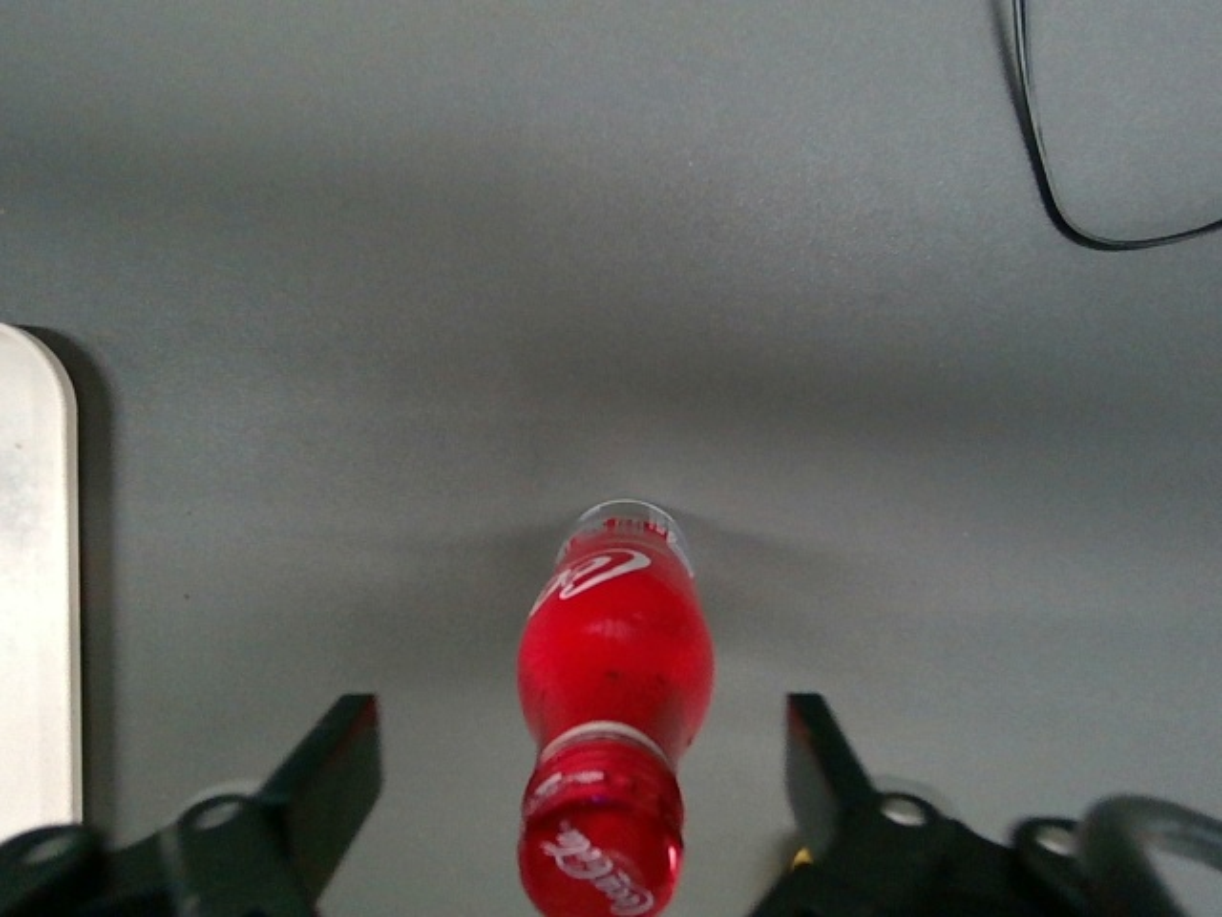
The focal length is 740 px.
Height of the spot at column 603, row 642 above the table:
135 mm
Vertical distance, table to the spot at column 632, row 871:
187 mm
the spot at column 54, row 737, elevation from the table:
0 mm
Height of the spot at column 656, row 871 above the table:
186 mm
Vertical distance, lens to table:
294 mm
